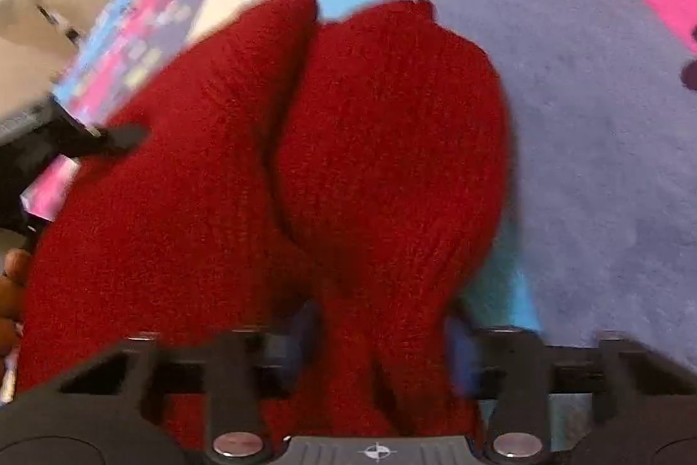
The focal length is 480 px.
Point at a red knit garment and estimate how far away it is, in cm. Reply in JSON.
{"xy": [391, 164], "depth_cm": 16.6}
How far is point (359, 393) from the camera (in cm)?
13.0
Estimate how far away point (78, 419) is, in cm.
5.4
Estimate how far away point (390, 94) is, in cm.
18.0
